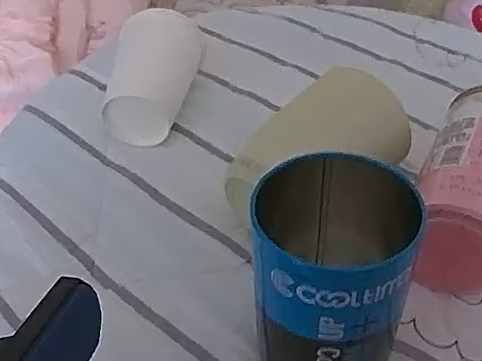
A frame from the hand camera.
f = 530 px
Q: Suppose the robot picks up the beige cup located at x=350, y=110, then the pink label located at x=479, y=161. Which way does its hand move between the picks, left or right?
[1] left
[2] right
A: [2]
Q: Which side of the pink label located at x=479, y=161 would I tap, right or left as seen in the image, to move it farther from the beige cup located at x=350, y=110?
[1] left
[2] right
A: [1]
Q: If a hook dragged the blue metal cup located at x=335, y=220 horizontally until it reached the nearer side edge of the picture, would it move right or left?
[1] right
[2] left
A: [1]
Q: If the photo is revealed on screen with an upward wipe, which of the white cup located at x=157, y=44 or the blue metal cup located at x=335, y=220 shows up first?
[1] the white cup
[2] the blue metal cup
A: [2]
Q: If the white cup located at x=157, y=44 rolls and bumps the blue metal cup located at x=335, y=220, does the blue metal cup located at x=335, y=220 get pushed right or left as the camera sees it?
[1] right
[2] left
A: [1]
